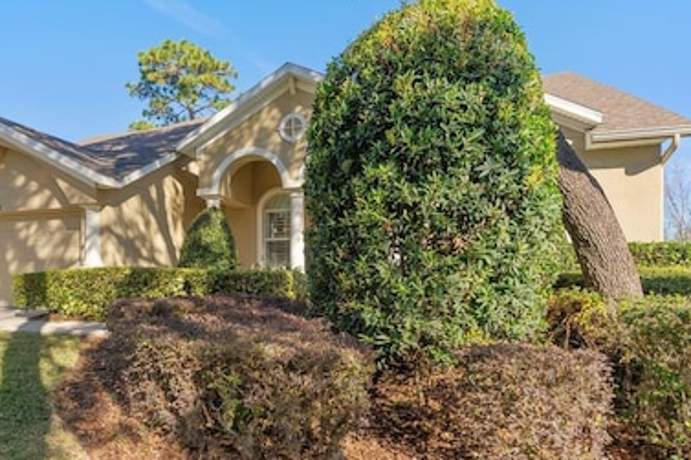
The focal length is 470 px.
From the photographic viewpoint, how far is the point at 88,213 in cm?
1030

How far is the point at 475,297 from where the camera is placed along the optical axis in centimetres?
393

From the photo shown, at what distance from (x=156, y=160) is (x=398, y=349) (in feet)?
32.4

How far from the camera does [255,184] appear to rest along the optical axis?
13489 millimetres

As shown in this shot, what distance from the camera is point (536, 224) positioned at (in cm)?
419

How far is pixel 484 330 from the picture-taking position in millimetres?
3953

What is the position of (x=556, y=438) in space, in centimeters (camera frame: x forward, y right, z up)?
(323, 132, -137)

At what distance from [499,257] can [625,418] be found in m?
1.54

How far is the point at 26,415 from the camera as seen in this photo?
3.62 metres

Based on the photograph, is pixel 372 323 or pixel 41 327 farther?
pixel 41 327

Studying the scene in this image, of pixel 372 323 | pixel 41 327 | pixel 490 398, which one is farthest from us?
pixel 41 327

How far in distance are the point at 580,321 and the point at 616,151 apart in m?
11.0

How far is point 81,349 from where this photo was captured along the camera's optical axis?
5800 mm

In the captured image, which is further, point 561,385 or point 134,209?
point 134,209

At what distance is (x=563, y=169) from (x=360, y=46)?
2933 millimetres

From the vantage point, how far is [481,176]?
13.4 ft

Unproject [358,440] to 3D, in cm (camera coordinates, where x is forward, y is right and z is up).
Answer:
(363, 8, -167)

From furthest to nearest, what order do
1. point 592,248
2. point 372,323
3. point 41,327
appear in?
1. point 41,327
2. point 592,248
3. point 372,323

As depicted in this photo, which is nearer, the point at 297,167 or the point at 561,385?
the point at 561,385

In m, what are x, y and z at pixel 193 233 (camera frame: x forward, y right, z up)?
(10.10, -3.44, -0.09)

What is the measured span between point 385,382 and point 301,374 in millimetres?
1173

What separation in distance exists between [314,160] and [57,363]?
3.94 meters

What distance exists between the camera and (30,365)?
4.92 metres
